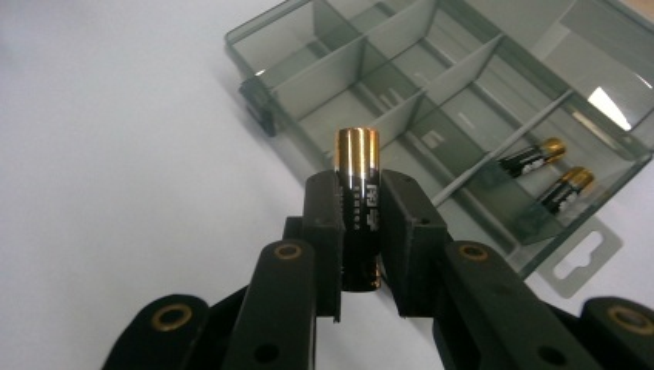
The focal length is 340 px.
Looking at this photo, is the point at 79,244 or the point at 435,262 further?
the point at 79,244

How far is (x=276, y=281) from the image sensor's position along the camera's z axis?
0.206ft

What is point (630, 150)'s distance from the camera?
0.172 metres

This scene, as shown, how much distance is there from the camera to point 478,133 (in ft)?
0.698

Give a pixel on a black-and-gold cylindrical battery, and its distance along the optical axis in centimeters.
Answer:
(358, 208), 10.2 centimeters

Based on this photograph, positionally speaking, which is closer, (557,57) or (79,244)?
(79,244)

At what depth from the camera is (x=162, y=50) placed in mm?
240

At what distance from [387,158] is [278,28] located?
0.350 ft

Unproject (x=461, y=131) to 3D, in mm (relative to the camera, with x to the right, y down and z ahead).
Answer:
(68, -27, 168)

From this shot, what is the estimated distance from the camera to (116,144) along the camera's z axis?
0.214m

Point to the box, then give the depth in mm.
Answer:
(463, 99), 221 mm

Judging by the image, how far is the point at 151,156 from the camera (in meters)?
0.211

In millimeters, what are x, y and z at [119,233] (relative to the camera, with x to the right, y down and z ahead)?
(-120, 28, 193)

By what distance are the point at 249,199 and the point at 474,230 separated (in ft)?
0.432

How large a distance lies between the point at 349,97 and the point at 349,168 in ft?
0.418

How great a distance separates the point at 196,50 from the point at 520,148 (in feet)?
0.752

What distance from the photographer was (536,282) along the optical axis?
0.595ft

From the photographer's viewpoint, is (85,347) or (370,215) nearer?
(370,215)

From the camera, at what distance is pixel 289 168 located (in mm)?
207
